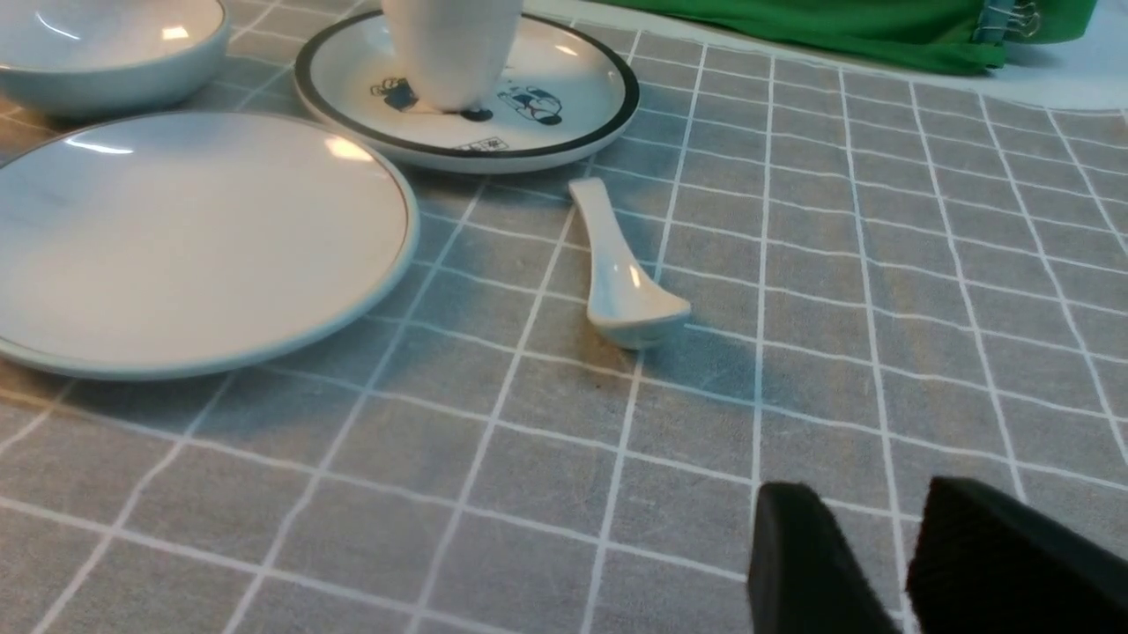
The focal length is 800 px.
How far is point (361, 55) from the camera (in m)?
0.47
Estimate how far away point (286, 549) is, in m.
0.24
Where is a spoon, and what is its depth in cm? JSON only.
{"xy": [636, 324], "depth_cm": 29.5}
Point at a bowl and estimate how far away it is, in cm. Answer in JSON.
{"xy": [127, 45], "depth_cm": 44.6}
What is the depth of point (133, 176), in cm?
36.2
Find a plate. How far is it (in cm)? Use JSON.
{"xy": [209, 230], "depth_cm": 34.5}
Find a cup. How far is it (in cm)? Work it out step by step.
Position in the image: (452, 33)
Endpoints: (397, 55), (508, 55)
Span in pixels = 508 − 397 = 111 px
Real span ≈ 6.0 cm
Distance from the camera = focal length × real span / span in pixels = 800 × 6.0 / 111 = 43.2 cm
